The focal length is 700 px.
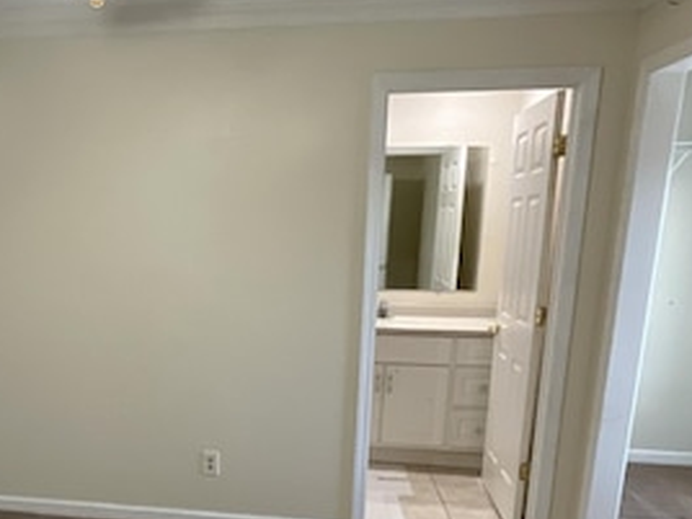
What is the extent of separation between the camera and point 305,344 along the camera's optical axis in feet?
10.6

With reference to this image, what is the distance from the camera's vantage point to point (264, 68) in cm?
315

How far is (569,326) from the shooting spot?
3.25 metres

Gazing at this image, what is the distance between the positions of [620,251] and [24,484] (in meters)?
2.91

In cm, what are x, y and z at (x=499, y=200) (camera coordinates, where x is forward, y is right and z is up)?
(480, 88, 32)

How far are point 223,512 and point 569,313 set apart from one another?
1.80 m

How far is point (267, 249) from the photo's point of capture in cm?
321

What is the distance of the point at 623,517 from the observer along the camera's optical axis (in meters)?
3.90

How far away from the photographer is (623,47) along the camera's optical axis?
3214 millimetres

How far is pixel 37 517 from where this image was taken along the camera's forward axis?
10.5 ft

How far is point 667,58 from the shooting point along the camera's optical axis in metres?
2.90

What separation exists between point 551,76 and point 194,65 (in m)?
1.44

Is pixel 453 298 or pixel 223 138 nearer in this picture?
pixel 223 138

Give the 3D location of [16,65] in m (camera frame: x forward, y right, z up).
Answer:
(3.12, -1.50, 0.87)

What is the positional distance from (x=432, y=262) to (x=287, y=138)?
1.95 meters

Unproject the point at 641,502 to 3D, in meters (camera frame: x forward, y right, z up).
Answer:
(4.17, 1.58, -1.38)

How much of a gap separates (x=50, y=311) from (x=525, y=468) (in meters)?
2.37

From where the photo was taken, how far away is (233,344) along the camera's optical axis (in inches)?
127

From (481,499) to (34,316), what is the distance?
2630 mm

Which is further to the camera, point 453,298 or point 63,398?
point 453,298
